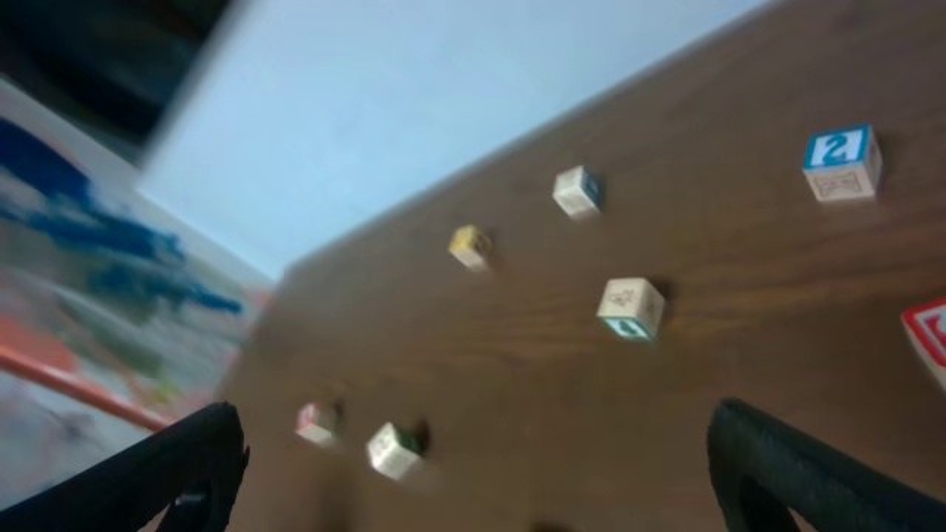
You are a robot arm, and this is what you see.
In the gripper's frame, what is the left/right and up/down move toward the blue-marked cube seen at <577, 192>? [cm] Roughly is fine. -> right: 10 centimetres, down: 5 centimetres
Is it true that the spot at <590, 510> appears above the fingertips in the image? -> no
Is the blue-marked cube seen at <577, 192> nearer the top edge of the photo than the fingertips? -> yes
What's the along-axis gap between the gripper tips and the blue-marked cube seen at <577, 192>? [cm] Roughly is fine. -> roughly 35 centimetres
